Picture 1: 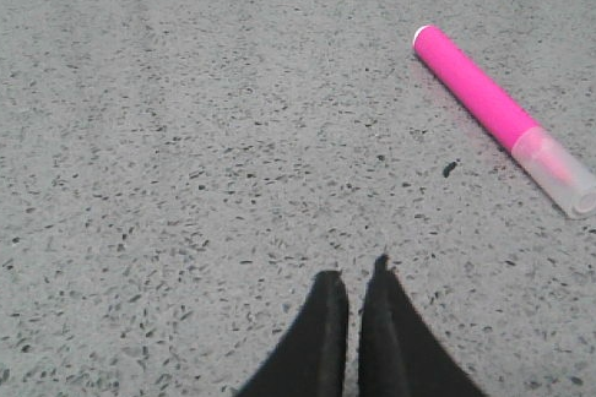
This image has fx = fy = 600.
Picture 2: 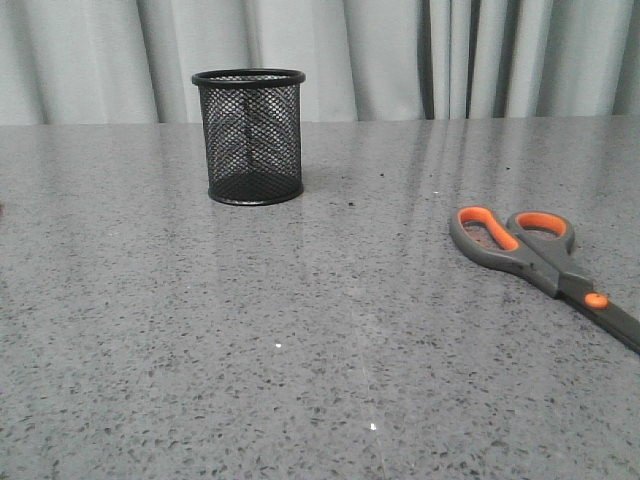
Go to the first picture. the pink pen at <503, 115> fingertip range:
14 centimetres
